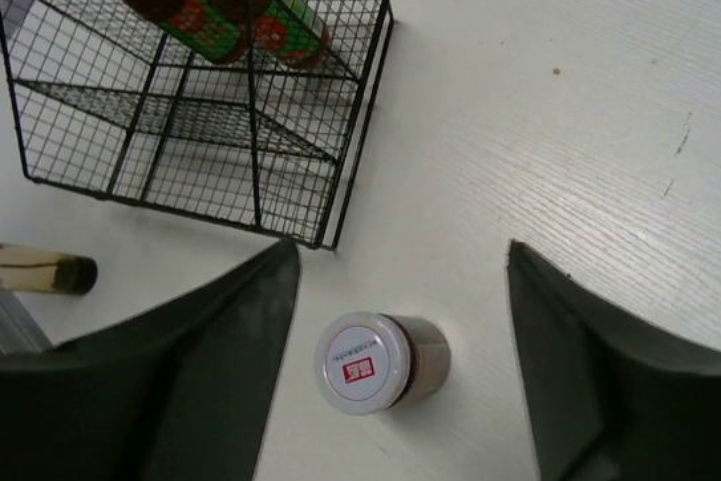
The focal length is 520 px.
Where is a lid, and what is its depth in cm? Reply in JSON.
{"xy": [364, 350], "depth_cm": 31.9}
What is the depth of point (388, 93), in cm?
47.3
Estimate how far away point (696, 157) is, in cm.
37.0
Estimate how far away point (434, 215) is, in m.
0.428
